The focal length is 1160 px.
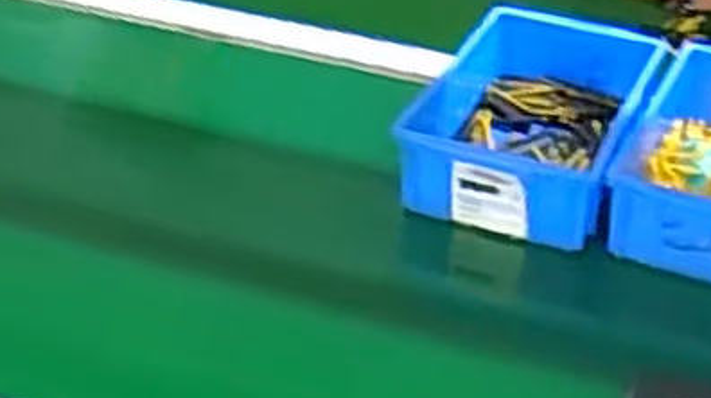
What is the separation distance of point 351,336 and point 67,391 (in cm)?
30.9

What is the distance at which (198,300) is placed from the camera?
1.35m

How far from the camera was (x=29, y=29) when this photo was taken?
1.24 metres

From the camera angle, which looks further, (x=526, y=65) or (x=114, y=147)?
(x=114, y=147)

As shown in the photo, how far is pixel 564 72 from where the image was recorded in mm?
866

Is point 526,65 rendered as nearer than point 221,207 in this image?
Yes

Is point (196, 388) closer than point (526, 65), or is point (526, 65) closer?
point (526, 65)

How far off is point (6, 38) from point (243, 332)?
409mm

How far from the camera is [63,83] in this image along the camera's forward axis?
126.8cm

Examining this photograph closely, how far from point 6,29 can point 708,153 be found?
762 mm

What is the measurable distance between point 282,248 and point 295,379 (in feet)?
0.50

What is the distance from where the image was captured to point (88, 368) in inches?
52.26

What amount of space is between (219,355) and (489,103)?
2.001 feet

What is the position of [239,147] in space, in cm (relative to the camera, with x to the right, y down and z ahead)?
(-12.7, -5.8, 133.2)

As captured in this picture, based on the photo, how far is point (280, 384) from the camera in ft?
4.50

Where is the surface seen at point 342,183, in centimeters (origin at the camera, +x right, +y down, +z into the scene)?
(-1.4, -1.8, 135.4)

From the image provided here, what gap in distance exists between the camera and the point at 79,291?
130.3 centimetres

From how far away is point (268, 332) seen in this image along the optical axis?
4.495ft

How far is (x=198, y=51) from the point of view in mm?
1309

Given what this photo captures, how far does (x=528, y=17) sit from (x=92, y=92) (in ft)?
1.91

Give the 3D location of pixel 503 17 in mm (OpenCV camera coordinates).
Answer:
(112, -138, 871)
